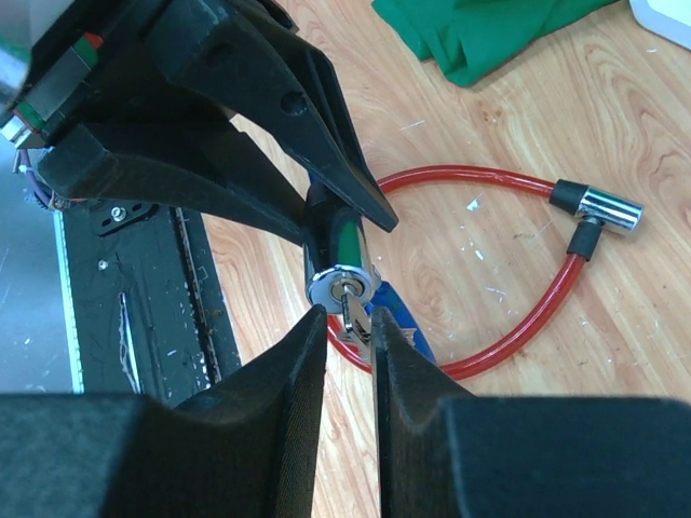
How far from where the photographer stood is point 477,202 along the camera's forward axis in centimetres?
36.5

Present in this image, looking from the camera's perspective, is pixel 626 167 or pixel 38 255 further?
pixel 38 255

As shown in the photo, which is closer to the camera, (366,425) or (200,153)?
(200,153)

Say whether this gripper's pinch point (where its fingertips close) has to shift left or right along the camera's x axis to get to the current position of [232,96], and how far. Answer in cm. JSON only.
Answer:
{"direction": "left", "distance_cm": 3.3}

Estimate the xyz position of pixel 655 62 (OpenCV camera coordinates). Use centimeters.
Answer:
(24.8, -15.8, 35.4)

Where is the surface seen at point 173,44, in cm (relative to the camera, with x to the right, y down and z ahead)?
(-4.0, -5.0, 10.9)

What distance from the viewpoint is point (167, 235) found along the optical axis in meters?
0.446

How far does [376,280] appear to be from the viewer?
16.3cm

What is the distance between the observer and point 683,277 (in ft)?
1.002

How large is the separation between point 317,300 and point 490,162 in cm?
26.4

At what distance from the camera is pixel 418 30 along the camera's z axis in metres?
0.410

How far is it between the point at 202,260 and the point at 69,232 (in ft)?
0.485

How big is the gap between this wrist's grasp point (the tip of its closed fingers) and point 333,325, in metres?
0.216

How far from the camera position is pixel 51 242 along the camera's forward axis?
48.4 centimetres

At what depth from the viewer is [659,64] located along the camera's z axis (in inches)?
13.89

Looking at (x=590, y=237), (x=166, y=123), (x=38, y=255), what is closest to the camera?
(x=166, y=123)

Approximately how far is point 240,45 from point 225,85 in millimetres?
13

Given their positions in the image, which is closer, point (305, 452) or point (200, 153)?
point (305, 452)

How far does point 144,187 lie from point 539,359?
0.917 ft

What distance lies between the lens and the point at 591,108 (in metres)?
0.359

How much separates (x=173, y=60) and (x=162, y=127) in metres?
0.046

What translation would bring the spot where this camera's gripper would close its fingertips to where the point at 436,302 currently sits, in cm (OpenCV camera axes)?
(6.8, 1.5, 20.3)

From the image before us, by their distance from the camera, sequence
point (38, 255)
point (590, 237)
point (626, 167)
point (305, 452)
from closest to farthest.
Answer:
1. point (305, 452)
2. point (590, 237)
3. point (626, 167)
4. point (38, 255)

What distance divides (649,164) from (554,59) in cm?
12.0

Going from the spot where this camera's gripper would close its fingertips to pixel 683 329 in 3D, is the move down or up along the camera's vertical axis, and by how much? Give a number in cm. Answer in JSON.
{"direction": "down", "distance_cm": 2.9}

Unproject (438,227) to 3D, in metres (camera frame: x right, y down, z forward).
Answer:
(0.075, -0.026, 0.369)

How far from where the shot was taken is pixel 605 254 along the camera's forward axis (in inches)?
12.81
